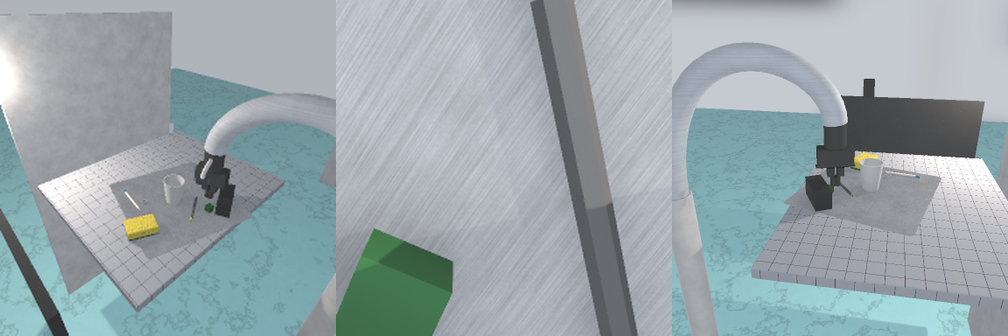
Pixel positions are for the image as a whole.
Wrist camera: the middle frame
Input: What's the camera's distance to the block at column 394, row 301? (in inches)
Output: Roughly 6 inches.
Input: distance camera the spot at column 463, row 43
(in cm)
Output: About 16 centimetres from the camera.
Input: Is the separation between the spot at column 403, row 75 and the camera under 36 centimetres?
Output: Yes.
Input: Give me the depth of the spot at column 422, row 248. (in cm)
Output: That's 17 centimetres.
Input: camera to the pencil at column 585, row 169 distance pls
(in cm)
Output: It's 16 centimetres away.
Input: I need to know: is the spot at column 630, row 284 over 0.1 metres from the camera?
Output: Yes.
